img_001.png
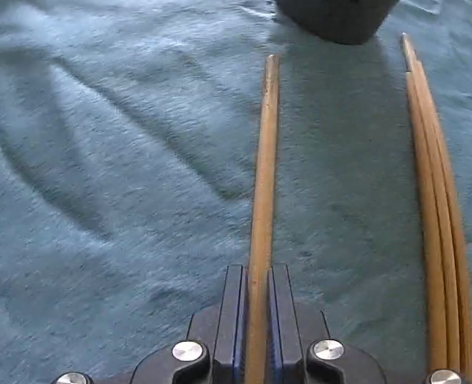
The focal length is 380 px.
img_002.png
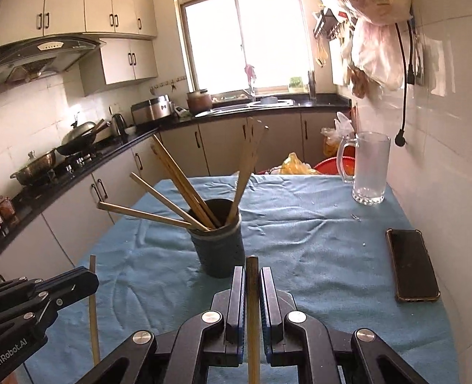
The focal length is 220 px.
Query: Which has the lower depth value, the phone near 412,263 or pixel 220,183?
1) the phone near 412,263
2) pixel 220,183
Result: 1) the phone near 412,263
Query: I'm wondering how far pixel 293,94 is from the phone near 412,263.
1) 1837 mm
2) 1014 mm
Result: 1) 1837 mm
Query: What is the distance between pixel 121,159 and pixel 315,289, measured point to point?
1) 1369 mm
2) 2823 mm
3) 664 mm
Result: 1) 1369 mm
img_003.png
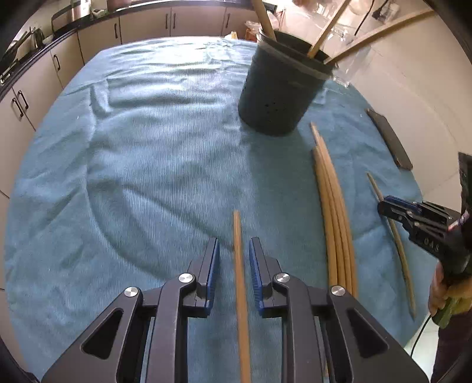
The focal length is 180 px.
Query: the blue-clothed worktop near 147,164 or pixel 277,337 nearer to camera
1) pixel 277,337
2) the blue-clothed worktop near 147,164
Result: 1) pixel 277,337
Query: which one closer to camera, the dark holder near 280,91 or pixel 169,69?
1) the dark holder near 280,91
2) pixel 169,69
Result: 1) the dark holder near 280,91
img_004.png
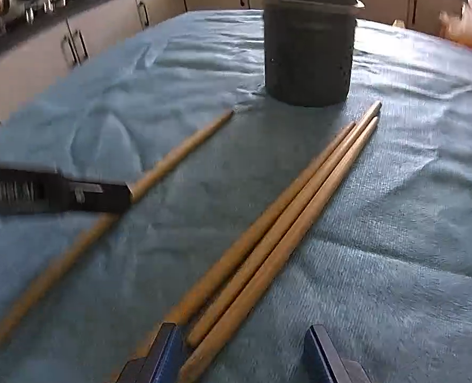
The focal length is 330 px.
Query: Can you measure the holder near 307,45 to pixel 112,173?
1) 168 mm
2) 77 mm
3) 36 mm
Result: 1) 168 mm
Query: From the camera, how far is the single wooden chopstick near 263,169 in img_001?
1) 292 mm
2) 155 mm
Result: 2) 155 mm
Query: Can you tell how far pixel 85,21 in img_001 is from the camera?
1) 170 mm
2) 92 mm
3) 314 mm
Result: 1) 170 mm
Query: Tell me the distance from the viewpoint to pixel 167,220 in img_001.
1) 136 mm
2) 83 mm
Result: 1) 136 mm
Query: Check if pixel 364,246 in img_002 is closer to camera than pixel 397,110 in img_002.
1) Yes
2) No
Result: 1) Yes
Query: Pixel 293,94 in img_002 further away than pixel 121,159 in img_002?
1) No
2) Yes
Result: 2) Yes
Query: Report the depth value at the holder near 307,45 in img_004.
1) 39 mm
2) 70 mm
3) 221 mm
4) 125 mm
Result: 3) 221 mm
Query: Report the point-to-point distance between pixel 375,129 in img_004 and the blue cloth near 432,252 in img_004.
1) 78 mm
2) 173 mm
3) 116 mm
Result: 3) 116 mm
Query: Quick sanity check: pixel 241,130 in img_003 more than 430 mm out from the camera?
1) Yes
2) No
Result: 2) No
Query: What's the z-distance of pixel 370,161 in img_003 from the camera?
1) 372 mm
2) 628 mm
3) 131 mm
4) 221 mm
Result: 4) 221 mm
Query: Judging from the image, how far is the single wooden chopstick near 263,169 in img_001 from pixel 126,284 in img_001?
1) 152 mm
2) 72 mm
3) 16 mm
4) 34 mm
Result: 2) 72 mm
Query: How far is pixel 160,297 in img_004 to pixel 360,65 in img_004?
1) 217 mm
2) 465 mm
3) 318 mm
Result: 3) 318 mm
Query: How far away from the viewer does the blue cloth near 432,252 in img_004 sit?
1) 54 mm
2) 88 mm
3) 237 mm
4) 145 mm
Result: 4) 145 mm
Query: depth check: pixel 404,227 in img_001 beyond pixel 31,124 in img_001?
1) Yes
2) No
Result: 1) Yes
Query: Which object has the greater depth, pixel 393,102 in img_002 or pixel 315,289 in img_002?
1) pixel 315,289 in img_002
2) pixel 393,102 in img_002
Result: 2) pixel 393,102 in img_002
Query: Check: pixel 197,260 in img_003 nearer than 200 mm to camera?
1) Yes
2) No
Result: 1) Yes
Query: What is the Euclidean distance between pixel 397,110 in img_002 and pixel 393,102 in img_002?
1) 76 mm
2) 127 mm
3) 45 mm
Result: 3) 45 mm
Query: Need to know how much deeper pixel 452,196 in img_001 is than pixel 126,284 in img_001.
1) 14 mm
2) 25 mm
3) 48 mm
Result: 3) 48 mm
